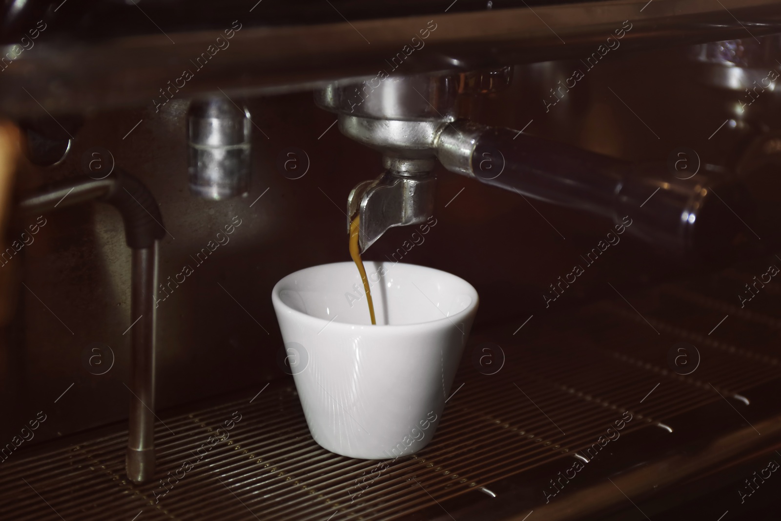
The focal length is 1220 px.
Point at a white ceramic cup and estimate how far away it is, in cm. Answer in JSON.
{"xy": [377, 358], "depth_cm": 46.1}
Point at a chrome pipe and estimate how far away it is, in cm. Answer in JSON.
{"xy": [140, 292], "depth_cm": 46.7}
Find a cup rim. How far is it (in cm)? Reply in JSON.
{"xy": [368, 326], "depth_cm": 45.6}
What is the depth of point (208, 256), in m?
0.529
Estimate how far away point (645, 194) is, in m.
0.354
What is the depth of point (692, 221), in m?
0.343
